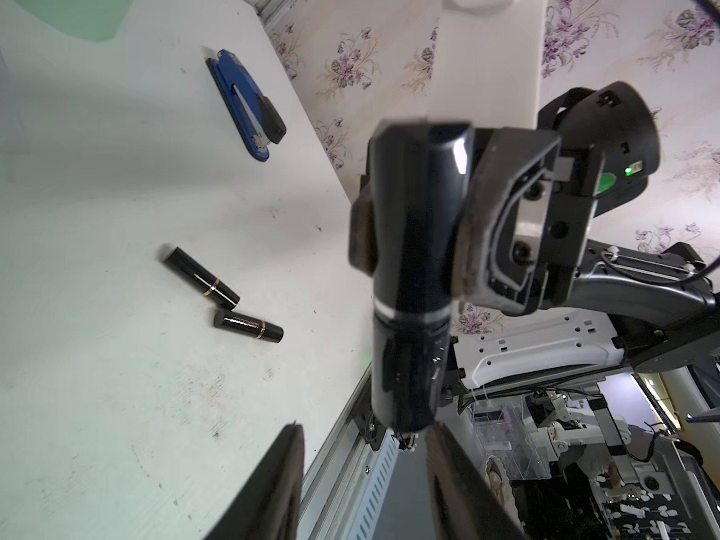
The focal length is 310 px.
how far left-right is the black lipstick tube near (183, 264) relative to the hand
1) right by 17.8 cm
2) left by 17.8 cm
2)

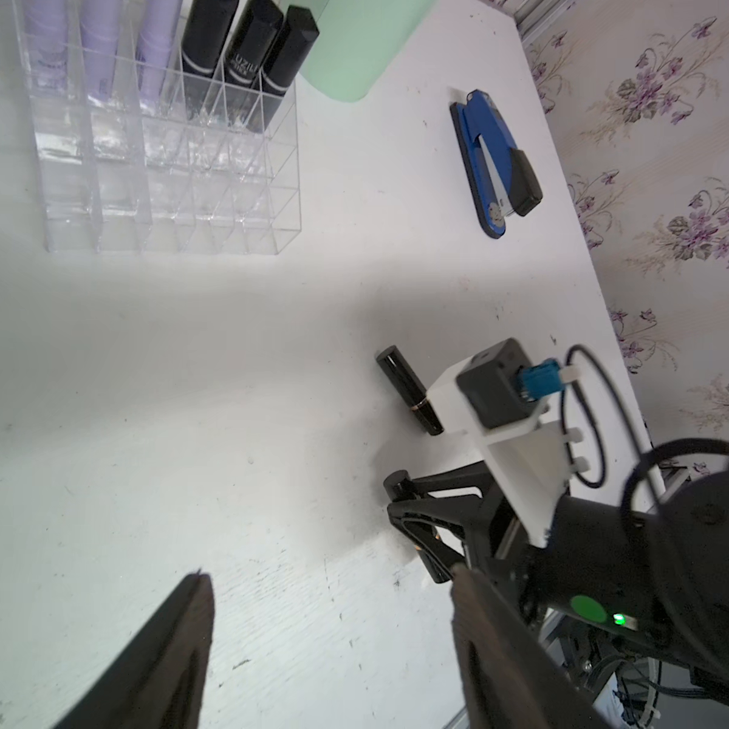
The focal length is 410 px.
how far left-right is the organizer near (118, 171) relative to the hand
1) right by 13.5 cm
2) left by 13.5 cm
2)

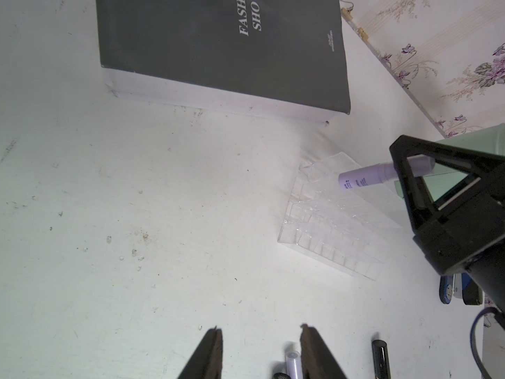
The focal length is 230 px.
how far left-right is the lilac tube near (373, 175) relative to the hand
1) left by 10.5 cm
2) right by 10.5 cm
2)

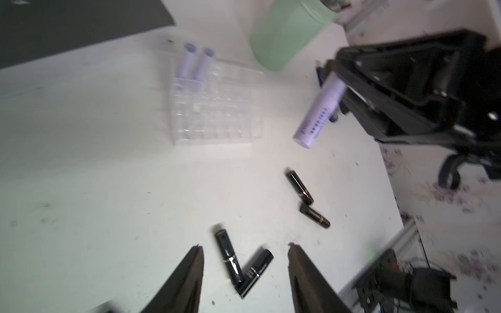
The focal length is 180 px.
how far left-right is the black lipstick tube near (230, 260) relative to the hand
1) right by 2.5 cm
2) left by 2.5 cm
2)

